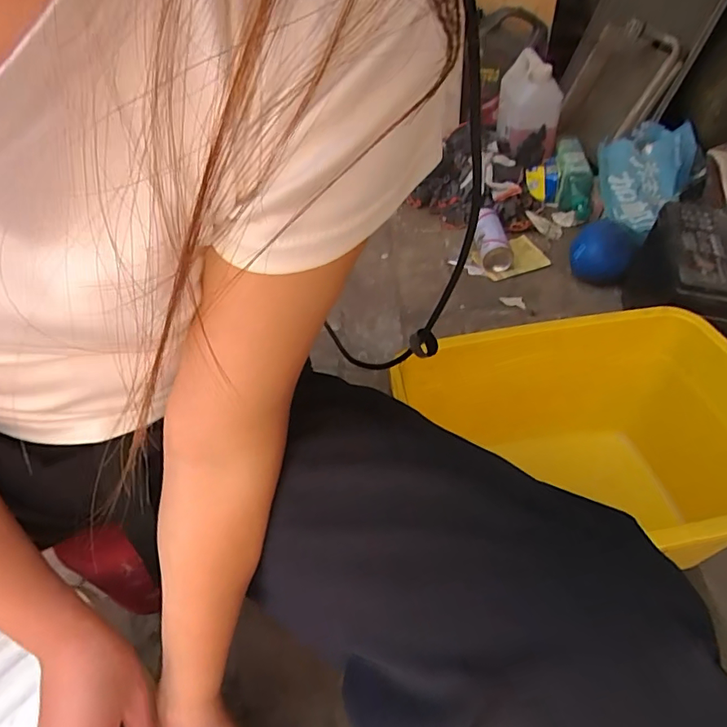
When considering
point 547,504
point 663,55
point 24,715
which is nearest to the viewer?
point 547,504

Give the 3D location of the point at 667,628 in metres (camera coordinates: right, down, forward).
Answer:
(0.132, 0.115, 0.220)

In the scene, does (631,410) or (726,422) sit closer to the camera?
(726,422)

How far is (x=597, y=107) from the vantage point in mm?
1295

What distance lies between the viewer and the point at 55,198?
0.644 ft

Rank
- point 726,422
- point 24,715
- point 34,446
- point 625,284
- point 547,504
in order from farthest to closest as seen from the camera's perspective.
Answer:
point 625,284 > point 726,422 > point 24,715 > point 34,446 > point 547,504

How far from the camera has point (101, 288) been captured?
22.8 centimetres

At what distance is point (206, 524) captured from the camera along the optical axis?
0.344m

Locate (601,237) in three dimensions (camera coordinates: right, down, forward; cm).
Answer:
(47.5, -25.1, 100.8)

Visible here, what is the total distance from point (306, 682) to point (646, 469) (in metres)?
0.510

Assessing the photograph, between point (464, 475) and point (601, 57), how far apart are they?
57.91 inches

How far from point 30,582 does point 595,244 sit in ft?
3.402

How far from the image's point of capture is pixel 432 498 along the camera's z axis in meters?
0.294

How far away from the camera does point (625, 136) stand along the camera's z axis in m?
1.229

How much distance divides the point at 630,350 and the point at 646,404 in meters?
0.075

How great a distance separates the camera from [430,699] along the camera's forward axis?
26.2 cm

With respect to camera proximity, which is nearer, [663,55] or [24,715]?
[24,715]

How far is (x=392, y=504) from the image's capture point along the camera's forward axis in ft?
1.011

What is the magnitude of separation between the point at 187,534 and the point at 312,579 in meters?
0.093

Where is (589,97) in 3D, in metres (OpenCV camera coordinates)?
(0.589, -0.693, 1.318)

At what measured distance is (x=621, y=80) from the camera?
128.1 centimetres

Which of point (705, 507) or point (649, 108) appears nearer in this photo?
point (705, 507)

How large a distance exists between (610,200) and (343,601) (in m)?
1.165
